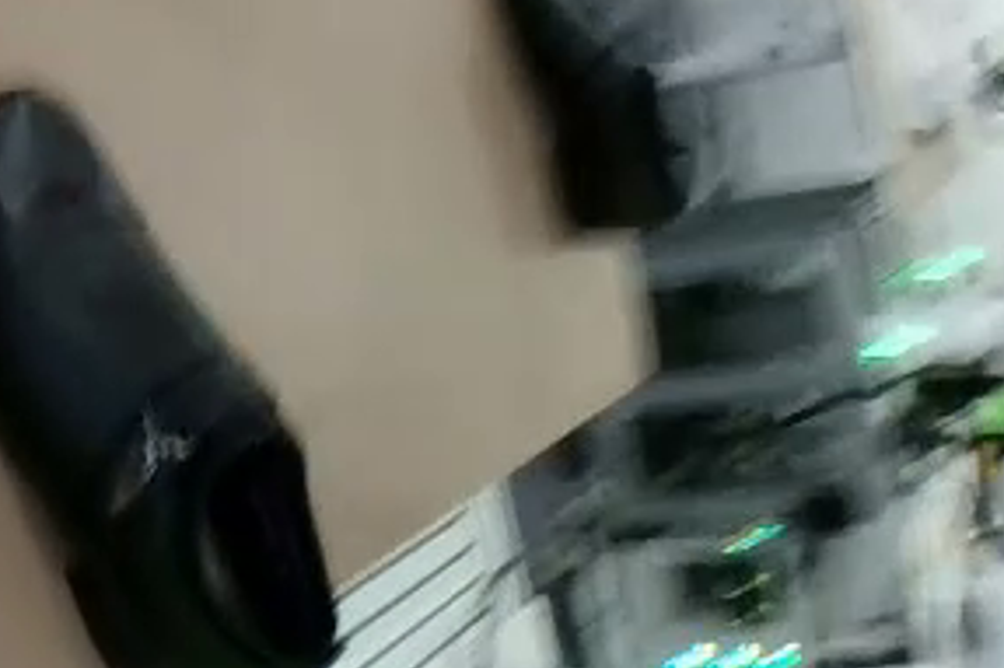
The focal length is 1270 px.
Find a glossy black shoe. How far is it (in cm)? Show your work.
Location: (155, 449)
Edge pixels: (12, 458), (228, 350)
Size in the image = sqrt((228 - 12)^2 + (458 - 350)^2) = 241 px
Actual size: about 9.8 cm
Distance from the camera = focal length * actual size / size in the image = 1270 * 9.8 / 241 = 51.6 cm
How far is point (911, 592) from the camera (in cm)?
251.6
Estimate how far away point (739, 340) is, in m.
2.78
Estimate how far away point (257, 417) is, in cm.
50.0
